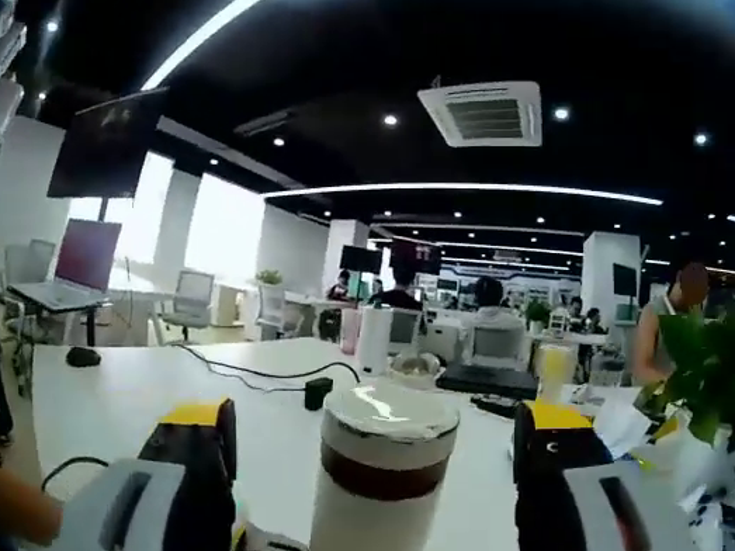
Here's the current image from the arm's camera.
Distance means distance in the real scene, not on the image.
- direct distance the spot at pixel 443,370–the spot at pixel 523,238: 5.1 metres
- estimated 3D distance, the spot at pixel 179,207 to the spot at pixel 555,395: 5.1 metres
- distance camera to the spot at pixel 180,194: 4.0 metres
